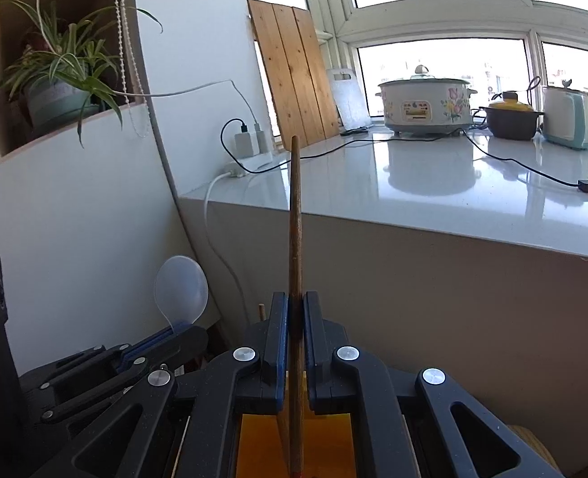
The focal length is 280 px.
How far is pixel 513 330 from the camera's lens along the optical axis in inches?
7.54

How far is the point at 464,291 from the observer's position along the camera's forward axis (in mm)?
216

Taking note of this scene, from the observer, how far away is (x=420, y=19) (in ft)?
1.928

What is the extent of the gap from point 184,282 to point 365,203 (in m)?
0.211

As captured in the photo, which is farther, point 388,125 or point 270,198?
point 388,125

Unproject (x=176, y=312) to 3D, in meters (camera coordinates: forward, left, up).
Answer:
(0.152, 0.071, -0.045)

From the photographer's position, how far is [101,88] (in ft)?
0.713

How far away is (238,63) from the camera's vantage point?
20.53 inches

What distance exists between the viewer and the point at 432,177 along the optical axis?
33.6cm

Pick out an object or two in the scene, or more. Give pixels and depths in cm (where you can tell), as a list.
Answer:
- yellow holder (260, 461)
- brown wooden chopstick (295, 218): 14.8 cm
- spoon (180, 290): 15.7 cm
- rice cooker (427, 101): 52.7 cm
- plant (62, 83)
- brown pot (512, 121): 46.8 cm

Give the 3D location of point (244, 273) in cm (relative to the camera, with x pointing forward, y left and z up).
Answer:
(44.3, 8.1, -5.6)

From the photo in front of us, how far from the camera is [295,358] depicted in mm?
111

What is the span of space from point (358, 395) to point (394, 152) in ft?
1.660

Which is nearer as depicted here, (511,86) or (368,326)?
(368,326)

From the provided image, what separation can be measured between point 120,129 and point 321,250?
0.388 metres

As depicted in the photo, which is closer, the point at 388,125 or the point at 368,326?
the point at 368,326

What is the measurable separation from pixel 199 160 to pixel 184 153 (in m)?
0.038

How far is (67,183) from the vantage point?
12.82 inches
